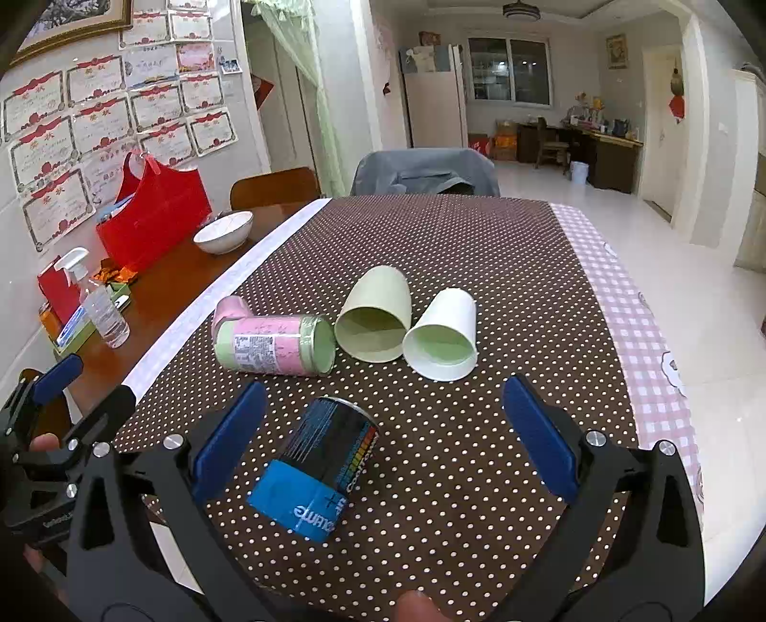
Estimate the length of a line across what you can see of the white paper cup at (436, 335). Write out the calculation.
Actual size ≈ 6.5 cm
Edge pixels: (405, 336), (475, 334)
Size in the image = sqrt((475 - 405)^2 + (336 - 334)^2) = 70 px
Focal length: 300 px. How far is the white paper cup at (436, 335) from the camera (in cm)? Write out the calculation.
Depth = focal length * actual size / size in the image = 300 * 6.5 / 70 = 27.9 cm
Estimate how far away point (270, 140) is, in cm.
201.8
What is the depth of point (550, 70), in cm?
296.8
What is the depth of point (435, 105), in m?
2.990
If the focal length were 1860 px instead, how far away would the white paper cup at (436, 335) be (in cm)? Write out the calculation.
Depth = focal length * actual size / size in the image = 1860 * 6.5 / 70 = 172.7 cm
